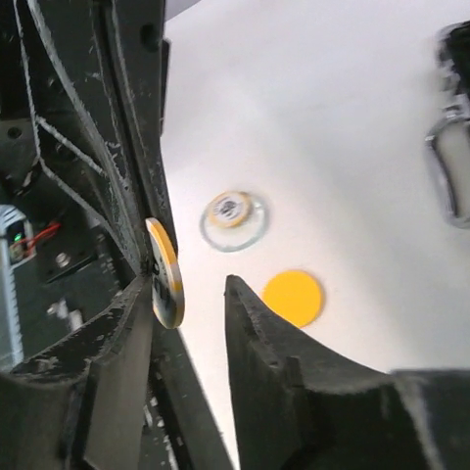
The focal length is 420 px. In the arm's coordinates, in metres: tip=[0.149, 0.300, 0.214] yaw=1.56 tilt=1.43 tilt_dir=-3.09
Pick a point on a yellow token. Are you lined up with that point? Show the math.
Yellow token: at (292, 294)
Where the gripper would land if it went straight down: (189, 282)
Error right in the image ≈ 0.006 m
Error up in the image ≈ 0.074 m, after correcting for the viewing angle (in raw pixels, the point is below the landing spot)
Image right, in the arm's axes = (cos(yaw), sin(yaw)) = (cos(1.56), sin(1.56)) = (0.011, 1.000)
Image up, in the arm's axes = (-sin(yaw), cos(yaw)) = (-1.000, 0.011)
Move = error right * image right + error up * image up = 0.006 * (0.011, 1.000) + 0.074 * (-1.000, 0.011) = (-0.074, 0.007) m
Target = tip + move = (0.149, 0.300) + (-0.074, 0.007) = (0.075, 0.307) m
Distance to move = sqrt((-0.074)^2 + 0.007^2) = 0.074 m
Lined up (within 0.02 m)? 0.074 >= 0.02, so no
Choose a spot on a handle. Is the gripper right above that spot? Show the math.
Handle: at (453, 117)
Where the gripper would land if it went straight down: (189, 282)
Error right in the image ≈ 0.159 m
Error up in the image ≈ 0.199 m
Image right, in the arm's axes = (cos(yaw), sin(yaw)) = (cos(1.56), sin(1.56)) = (0.011, 1.000)
Image up, in the arm's axes = (-sin(yaw), cos(yaw)) = (-1.000, 0.011)
Move = error right * image right + error up * image up = 0.159 * (0.011, 1.000) + 0.199 * (-1.000, 0.011) = (-0.197, 0.161) m
Target = tip + move = (0.149, 0.300) + (-0.197, 0.161) = (-0.048, 0.461) m
Distance to move = sqrt((-0.197)^2 + 0.161^2) = 0.254 m
Lined up (within 0.02 m)? 0.254 >= 0.02, so no
